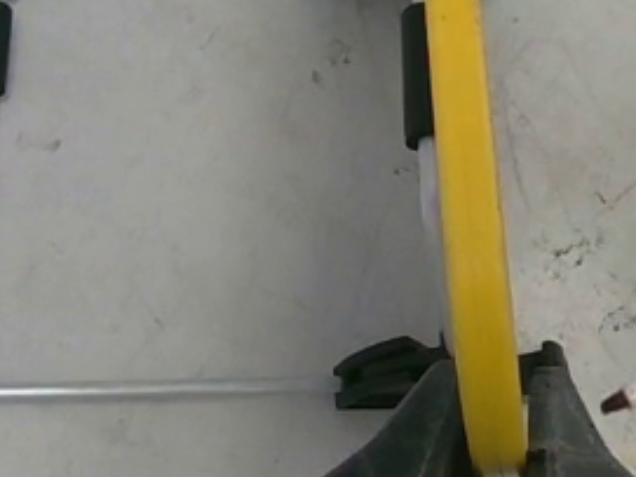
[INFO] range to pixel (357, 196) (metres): 0.334
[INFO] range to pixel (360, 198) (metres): 0.334
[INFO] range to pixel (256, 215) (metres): 0.322
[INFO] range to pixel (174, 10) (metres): 0.343
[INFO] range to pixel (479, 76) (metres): 0.102
